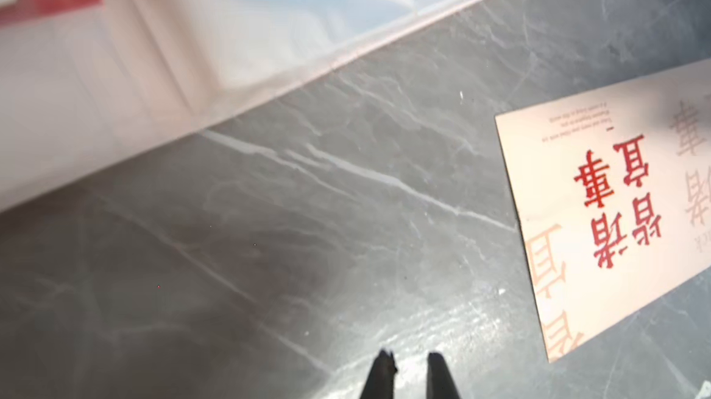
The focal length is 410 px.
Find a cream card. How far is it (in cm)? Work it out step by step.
Pixel: (621, 157)
Endpoints: (602, 88), (653, 299)
Span in the image = √((653 − 602)² + (299 − 88)²) = 217 px
True span ≈ 9.2 cm
Depth = focal length × true span / span in the image = 410 × 9.2 / 217 = 17.4 cm
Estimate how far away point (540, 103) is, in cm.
16.5
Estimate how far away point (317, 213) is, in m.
0.13
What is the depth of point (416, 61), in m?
0.14
